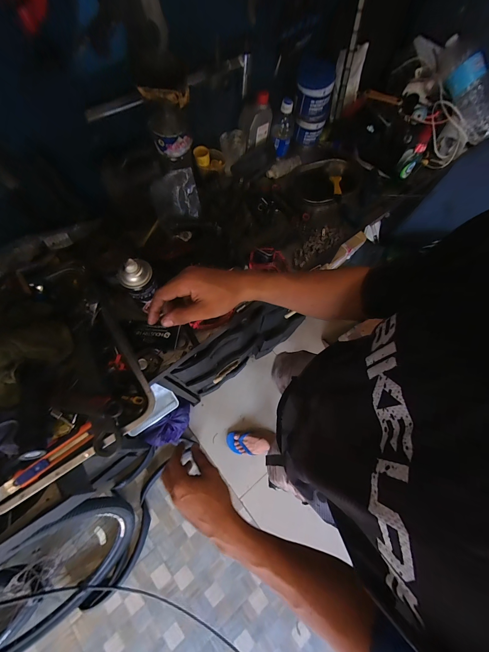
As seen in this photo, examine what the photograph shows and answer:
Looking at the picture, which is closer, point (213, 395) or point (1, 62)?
point (1, 62)

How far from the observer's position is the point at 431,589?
175 mm

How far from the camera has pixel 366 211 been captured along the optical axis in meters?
0.762

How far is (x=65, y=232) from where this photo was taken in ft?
1.952

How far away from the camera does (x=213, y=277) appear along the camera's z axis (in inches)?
14.32

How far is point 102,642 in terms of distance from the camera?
1033mm

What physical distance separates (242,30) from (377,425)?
0.774m

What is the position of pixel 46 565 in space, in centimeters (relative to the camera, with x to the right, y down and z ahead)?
(-69.8, 84.6, 92.2)

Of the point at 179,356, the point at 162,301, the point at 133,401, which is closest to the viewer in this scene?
the point at 162,301

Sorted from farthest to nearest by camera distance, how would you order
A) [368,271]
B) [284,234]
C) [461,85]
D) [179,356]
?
[461,85]
[284,234]
[179,356]
[368,271]

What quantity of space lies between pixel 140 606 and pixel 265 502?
634 mm

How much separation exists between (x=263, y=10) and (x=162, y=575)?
1.831m

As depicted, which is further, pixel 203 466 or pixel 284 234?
pixel 284 234

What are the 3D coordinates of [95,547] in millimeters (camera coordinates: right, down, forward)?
(-615, 915, 1079)

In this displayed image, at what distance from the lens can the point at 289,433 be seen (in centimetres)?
51.0

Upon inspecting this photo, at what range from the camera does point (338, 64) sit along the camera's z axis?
0.719 meters

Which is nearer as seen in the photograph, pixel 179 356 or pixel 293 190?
pixel 179 356

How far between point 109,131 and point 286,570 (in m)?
0.769

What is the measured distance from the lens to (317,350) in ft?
4.854

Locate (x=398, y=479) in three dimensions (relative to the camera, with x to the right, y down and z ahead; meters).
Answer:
(0.123, 0.122, 0.208)

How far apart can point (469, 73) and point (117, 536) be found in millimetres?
2059

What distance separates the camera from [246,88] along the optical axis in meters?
0.620

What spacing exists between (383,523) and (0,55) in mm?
749
